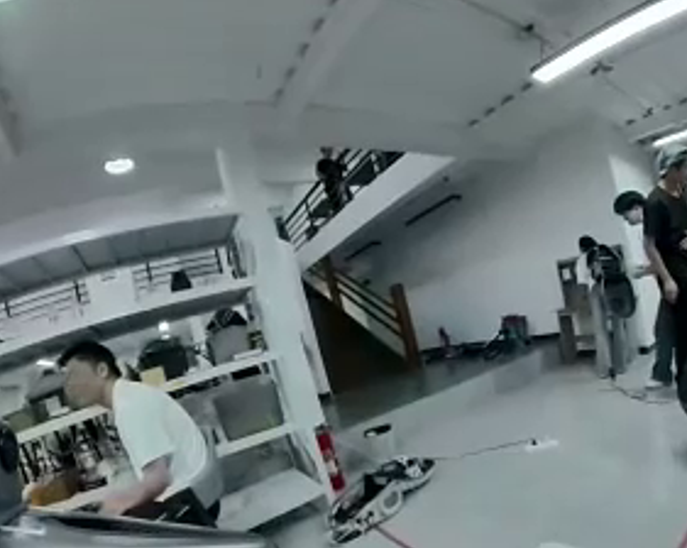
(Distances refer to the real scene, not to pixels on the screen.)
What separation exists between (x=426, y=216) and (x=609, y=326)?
3.478 meters

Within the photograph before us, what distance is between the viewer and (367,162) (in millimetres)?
5875

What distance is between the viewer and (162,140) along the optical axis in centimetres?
257.3

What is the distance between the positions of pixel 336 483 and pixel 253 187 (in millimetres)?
2102

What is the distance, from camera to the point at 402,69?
2841 millimetres

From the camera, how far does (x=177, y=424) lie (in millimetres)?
1370

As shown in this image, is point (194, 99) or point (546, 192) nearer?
point (194, 99)

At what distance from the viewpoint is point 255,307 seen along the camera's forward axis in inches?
92.43

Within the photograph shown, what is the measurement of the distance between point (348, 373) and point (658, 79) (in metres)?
5.156

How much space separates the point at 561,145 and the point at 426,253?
8.517 feet

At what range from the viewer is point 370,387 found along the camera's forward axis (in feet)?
14.147

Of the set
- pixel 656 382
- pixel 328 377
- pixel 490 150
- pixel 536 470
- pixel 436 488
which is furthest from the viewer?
pixel 328 377

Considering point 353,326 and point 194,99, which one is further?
point 353,326

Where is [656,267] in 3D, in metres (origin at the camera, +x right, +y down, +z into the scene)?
(2.002, -0.171, 1.944)

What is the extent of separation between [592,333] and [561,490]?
3.086 metres

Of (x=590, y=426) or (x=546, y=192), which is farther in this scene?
(x=546, y=192)

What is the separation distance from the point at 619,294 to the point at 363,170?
13.670 feet

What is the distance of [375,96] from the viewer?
3.142m

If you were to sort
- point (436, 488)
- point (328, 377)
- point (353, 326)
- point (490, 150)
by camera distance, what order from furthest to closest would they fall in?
point (353, 326) → point (328, 377) → point (490, 150) → point (436, 488)

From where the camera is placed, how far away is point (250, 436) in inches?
73.02

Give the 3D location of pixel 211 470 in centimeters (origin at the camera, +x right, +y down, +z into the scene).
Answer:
(-54.9, 73.2, 131.0)

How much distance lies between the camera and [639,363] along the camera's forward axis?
9.609 ft

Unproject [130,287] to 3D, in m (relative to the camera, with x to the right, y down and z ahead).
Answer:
(-1.108, 0.023, 1.910)
